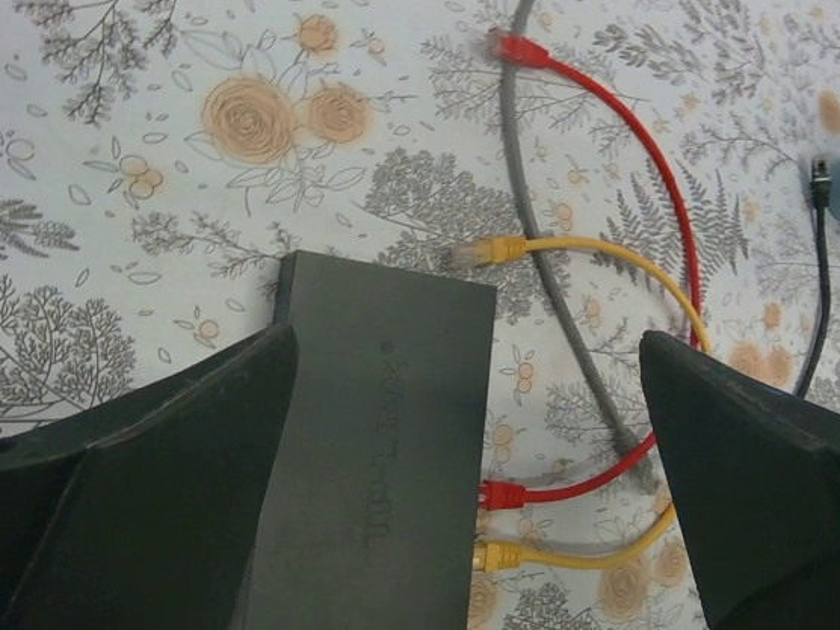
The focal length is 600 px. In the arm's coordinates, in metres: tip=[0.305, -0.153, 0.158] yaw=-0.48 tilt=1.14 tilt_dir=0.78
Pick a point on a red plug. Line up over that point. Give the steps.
Red plug: at (515, 49)
Where the gripper would land: (318, 354)
Error right in the image ≈ 0.102 m
Error up in the image ≈ 0.166 m
Image right, in the arm's axes = (cos(yaw), sin(yaw)) = (cos(-0.48), sin(-0.48)) = (0.887, -0.462)
Image up, in the arm's axes = (-sin(yaw), cos(yaw)) = (0.462, 0.887)
Move = error right * image right + error up * image up = 0.102 * (0.887, -0.462) + 0.166 * (0.462, 0.887) = (0.167, 0.100) m
Target = tip + move = (0.305, -0.153) + (0.167, 0.100) = (0.472, -0.053) m
Distance to move = sqrt(0.167^2 + 0.100^2) = 0.195 m
Lined up to begin with (within 0.02 m)? 0.195 >= 0.02, so no
